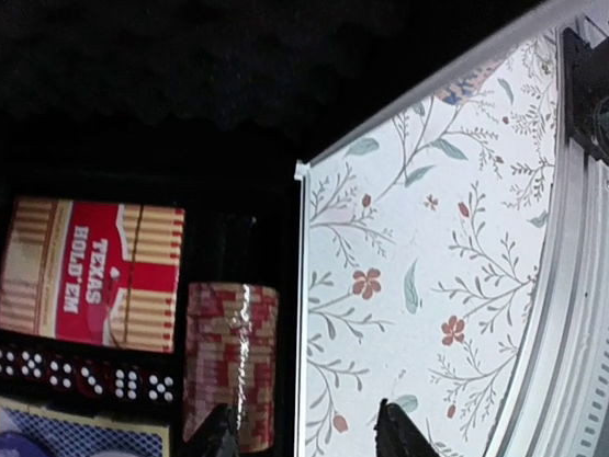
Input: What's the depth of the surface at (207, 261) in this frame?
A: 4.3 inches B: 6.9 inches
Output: B
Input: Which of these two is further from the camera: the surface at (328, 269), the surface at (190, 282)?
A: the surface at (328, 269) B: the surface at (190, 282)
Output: A
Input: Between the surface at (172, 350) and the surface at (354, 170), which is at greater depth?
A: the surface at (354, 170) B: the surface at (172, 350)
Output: A
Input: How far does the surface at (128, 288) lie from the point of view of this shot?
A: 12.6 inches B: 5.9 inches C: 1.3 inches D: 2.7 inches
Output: B
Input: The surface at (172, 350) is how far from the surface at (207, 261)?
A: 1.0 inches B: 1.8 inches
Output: B
